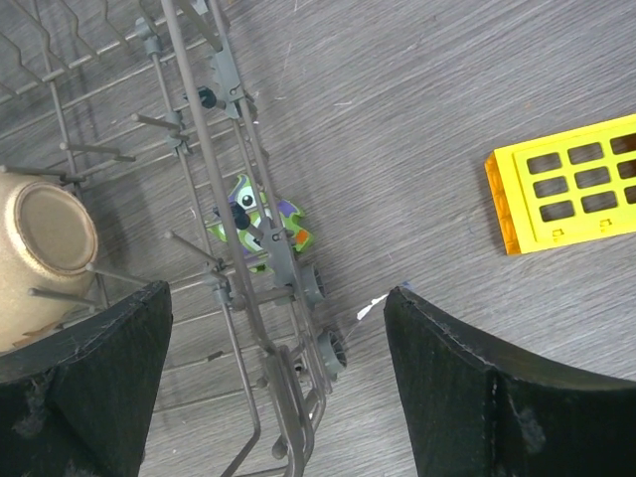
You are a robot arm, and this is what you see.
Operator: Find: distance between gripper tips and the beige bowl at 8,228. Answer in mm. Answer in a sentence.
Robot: The straight-line distance between the gripper tips and the beige bowl at 8,228 is 176 mm.
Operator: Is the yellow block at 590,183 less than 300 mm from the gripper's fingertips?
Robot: Yes.
